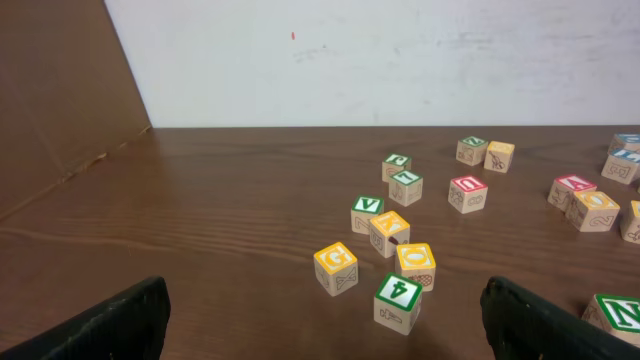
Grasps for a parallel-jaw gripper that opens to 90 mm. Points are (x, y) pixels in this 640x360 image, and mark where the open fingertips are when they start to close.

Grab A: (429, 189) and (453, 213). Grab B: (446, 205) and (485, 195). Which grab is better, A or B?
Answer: B

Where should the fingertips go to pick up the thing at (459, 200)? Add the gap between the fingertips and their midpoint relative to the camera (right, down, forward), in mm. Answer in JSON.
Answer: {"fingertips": [[443, 210], [490, 192]], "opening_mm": 72, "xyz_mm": [170, 25, 379]}

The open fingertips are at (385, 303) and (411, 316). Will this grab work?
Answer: No

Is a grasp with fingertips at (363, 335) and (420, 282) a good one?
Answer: No

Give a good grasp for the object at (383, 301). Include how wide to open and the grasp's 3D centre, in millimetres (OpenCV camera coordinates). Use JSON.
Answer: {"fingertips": [[369, 296], [430, 324]], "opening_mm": 53, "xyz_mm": [62, 106, 265]}

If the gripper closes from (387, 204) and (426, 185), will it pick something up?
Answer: Yes

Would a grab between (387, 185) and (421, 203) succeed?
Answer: Yes

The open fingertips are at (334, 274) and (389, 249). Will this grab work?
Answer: No

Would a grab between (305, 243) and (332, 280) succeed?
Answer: No

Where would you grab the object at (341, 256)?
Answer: [[311, 288], [359, 263]]

